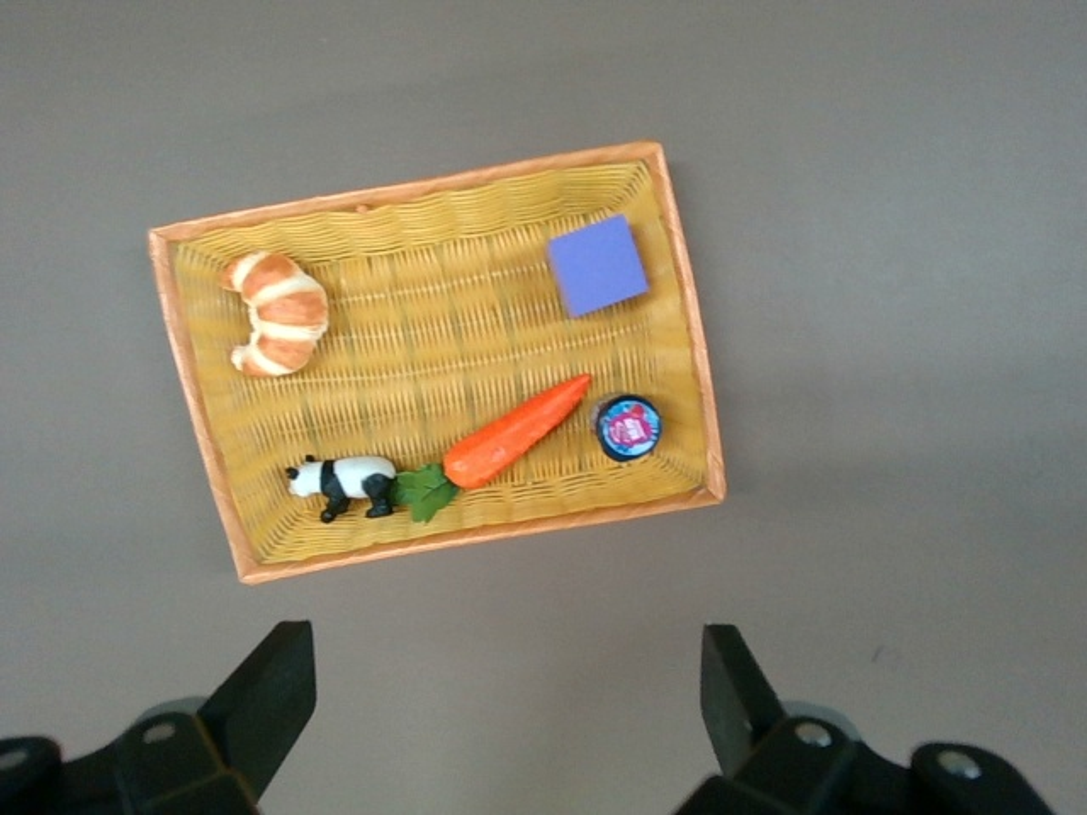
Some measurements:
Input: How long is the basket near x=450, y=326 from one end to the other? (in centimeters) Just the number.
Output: 39.6
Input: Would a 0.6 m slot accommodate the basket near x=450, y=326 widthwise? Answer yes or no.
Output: Yes
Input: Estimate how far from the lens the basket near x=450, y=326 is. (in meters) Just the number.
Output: 0.559
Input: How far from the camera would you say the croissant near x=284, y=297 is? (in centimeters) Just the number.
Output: 50.6
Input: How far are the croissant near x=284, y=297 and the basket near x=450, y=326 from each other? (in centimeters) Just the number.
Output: 13.3
